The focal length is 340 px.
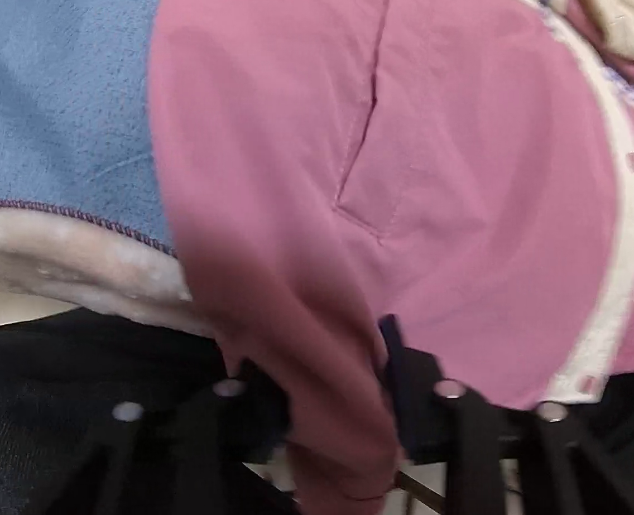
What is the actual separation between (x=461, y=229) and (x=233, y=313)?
8.0cm

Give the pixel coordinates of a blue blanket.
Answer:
(32, 77)

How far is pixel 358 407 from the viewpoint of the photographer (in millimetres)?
87

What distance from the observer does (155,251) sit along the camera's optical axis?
84 millimetres

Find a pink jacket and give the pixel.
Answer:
(450, 133)

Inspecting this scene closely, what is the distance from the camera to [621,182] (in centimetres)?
13.3

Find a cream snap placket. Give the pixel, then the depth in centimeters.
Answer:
[628, 228], 13.4 centimeters

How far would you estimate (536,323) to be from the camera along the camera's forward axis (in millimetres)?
129

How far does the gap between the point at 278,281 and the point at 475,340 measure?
3.49 inches

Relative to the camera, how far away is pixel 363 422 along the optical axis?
0.286ft

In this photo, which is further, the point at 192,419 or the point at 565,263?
the point at 565,263

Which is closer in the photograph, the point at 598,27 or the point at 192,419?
the point at 192,419

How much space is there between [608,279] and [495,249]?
9.1cm

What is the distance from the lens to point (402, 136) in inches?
4.01

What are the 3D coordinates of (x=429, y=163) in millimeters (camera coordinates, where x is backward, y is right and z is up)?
(-105, 37, 31)

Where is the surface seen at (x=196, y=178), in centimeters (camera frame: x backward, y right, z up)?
(-8.2, -3.1, 2.0)

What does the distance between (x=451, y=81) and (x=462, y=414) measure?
113mm

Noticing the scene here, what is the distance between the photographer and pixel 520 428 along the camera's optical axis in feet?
0.208

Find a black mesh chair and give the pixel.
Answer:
(32, 412)

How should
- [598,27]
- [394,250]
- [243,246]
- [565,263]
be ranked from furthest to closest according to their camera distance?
[598,27], [565,263], [394,250], [243,246]

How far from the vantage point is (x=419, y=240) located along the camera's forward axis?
109mm
